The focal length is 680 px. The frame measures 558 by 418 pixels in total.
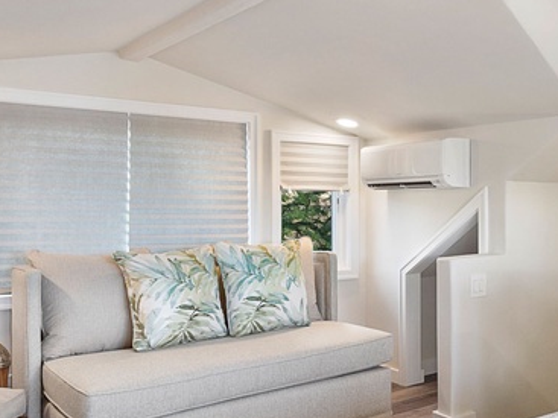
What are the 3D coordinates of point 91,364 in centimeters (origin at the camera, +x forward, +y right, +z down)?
(324, -82, 70)

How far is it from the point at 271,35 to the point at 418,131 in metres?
1.32

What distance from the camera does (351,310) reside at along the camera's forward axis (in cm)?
490

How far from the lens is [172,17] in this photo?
3385 millimetres

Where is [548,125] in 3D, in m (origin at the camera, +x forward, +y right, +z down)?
(3.45, 1.42, -0.44)

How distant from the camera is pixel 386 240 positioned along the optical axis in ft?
15.4

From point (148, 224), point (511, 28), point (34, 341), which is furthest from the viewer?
point (148, 224)

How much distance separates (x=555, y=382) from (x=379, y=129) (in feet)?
6.51

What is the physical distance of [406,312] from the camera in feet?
15.0

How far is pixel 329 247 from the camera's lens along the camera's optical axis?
16.4 feet

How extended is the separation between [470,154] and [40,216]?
96.6 inches

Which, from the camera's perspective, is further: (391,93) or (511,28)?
(391,93)

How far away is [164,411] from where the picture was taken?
3.00 meters

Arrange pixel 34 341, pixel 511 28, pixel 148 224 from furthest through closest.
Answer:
pixel 148 224 → pixel 34 341 → pixel 511 28

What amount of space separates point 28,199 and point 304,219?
5.98 feet

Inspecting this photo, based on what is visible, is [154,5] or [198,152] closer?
[154,5]

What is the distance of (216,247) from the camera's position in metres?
3.87

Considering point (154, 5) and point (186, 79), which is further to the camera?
point (186, 79)

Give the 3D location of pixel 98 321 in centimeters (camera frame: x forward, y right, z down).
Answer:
(352, -86, 55)

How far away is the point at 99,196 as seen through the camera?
4.12 meters

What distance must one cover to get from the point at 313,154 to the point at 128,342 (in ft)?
6.17

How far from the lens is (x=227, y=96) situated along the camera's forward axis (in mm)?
4482

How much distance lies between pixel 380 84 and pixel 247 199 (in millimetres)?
1269
